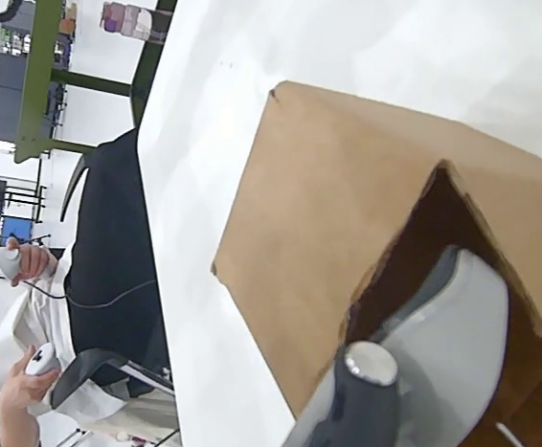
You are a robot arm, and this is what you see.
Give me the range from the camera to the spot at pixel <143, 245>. 29.5 inches.
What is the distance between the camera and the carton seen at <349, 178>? 5.0 inches.
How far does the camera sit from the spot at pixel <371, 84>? 9.9 inches.
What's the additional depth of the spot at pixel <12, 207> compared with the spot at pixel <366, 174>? 196.9 inches.
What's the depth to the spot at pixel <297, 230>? 5.7 inches.
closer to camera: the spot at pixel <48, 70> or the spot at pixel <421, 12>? The spot at pixel <421, 12>.
